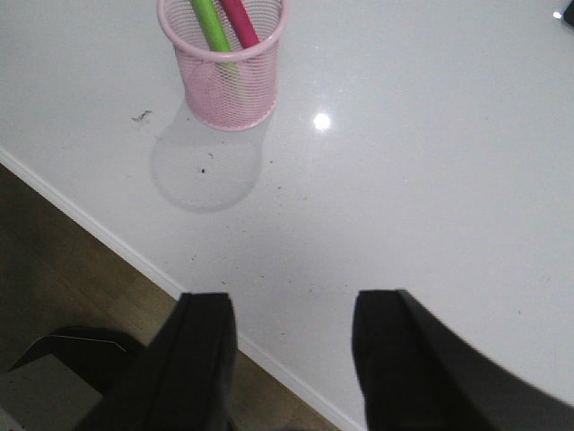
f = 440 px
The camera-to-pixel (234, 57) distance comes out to 28.9 centimetres.
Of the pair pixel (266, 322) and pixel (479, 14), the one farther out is pixel (479, 14).
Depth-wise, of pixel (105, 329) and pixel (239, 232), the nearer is pixel (239, 232).
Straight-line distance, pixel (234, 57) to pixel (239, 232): 13.3 centimetres.
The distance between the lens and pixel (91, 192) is 35.6 centimetres.
